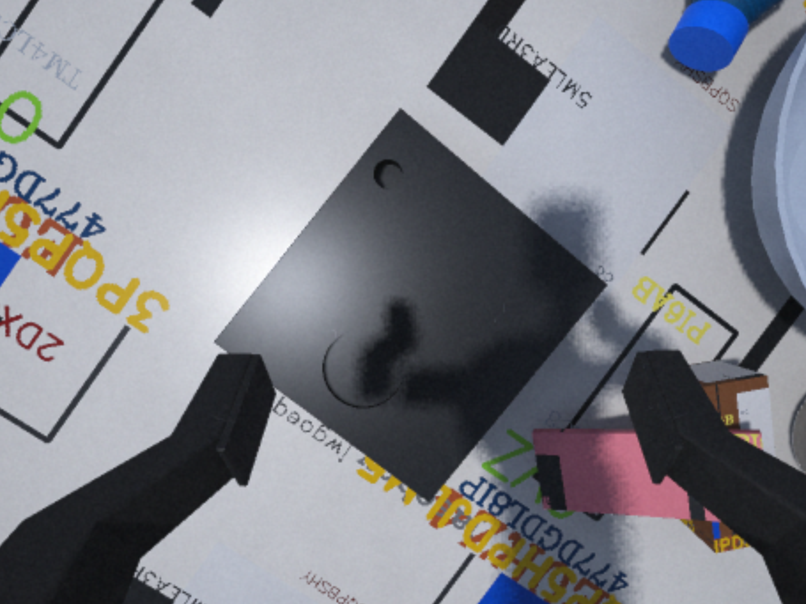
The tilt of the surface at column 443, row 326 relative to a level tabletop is 0°.
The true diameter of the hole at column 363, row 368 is 3.9 cm.
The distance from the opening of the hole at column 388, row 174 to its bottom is 1.2 cm.
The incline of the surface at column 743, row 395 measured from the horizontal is 0°.
